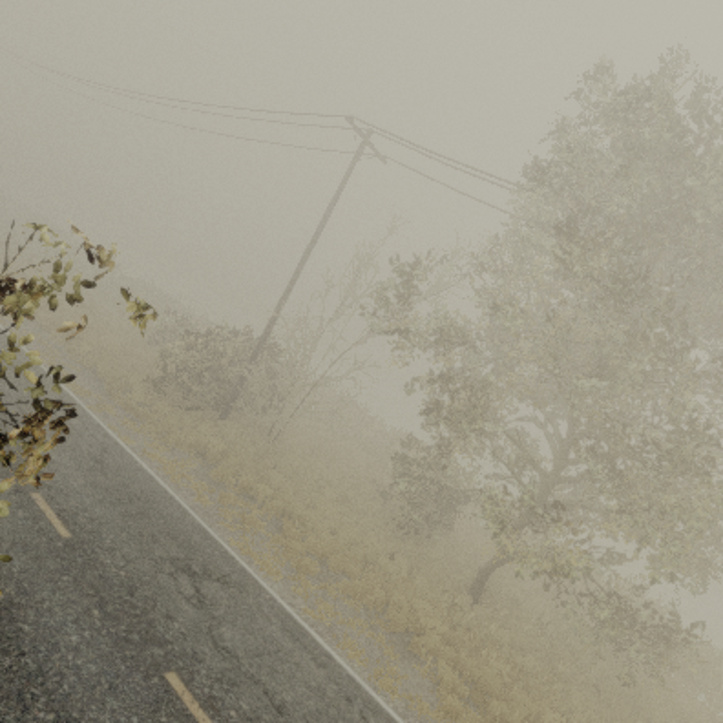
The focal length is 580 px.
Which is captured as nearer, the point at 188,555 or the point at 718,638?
the point at 188,555

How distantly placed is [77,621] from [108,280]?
34.0 m

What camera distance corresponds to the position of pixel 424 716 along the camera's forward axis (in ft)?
34.8

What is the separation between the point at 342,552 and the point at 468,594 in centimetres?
403

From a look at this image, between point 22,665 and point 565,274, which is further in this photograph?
point 565,274

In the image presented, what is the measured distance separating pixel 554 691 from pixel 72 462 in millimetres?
12533

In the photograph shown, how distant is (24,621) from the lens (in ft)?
25.9

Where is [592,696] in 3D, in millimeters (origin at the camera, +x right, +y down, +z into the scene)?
(5792, 8485, 14343)

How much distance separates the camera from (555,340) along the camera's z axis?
43.5 ft

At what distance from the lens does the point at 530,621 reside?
54.8ft

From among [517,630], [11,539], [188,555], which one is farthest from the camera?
[517,630]

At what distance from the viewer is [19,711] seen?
6.58m

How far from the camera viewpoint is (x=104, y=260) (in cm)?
413

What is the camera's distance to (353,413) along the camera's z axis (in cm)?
3268

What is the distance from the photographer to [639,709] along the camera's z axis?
15.2 m

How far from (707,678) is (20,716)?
68.2 feet

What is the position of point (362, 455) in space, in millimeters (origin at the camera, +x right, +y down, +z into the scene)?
(-6, 4584, 27585)

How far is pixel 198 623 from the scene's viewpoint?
9.65m

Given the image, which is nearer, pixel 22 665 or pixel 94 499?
pixel 22 665

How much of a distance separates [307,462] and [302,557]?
8.21 m

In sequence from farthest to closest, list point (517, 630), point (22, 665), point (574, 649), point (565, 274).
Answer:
point (574, 649), point (517, 630), point (565, 274), point (22, 665)

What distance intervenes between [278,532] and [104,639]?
24.0 feet

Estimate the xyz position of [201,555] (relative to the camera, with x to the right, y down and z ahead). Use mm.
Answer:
(-3367, 4115, 11929)
